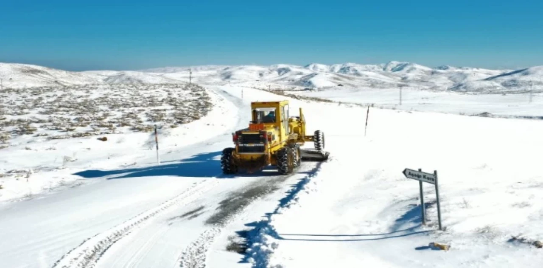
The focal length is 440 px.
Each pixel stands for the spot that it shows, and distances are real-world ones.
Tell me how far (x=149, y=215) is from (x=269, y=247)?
3.79 meters

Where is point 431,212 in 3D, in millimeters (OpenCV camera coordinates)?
(3202, 1574, 8742)

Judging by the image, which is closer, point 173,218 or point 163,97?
point 173,218

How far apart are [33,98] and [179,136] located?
30181mm

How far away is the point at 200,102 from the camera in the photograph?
4312 centimetres

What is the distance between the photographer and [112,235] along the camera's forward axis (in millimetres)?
8789

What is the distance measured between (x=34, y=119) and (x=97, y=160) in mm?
16614

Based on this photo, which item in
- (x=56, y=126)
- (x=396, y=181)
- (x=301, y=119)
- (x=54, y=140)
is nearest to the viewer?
(x=396, y=181)

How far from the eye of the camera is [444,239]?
7.33 meters

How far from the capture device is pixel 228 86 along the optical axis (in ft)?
240

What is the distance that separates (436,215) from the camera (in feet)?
27.7

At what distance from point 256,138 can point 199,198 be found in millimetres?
3602

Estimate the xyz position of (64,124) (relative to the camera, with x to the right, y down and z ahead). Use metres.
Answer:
(-14.33, -0.67, 30.16)

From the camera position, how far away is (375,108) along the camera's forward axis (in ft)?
146

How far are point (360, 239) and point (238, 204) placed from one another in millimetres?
4033

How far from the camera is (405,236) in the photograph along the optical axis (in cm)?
788

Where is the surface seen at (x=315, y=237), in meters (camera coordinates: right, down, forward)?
(0.84, 1.98, 8.38)

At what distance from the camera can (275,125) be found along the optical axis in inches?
623

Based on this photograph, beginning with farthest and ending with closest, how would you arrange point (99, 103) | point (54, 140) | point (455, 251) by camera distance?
point (99, 103)
point (54, 140)
point (455, 251)

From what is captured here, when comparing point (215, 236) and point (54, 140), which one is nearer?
point (215, 236)

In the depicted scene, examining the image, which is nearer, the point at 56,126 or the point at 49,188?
the point at 49,188

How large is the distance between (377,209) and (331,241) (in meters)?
2.21

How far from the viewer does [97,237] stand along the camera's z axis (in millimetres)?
8617
